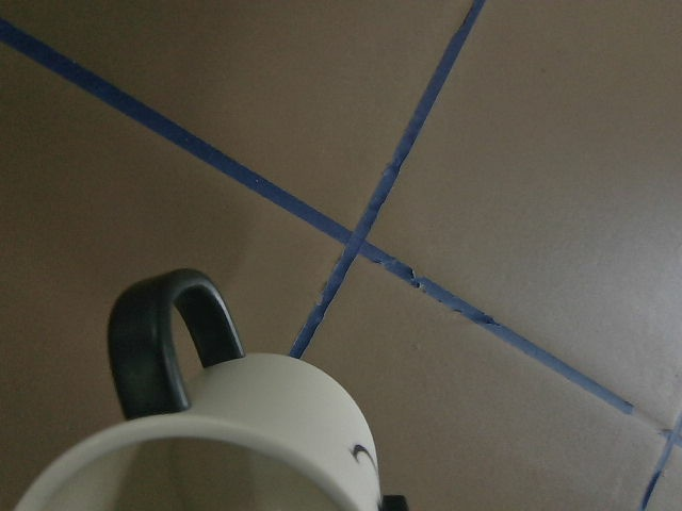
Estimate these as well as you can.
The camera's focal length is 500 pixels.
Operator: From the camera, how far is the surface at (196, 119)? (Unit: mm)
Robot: about 272 millimetres
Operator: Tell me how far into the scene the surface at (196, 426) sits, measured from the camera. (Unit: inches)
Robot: about 4.3 inches
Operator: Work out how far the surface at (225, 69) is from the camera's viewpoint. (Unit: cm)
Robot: about 27.5 centimetres
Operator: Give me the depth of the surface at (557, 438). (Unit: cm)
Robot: about 41.3 centimetres
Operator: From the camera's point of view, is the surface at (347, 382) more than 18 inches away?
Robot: no
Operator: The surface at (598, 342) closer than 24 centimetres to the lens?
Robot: no
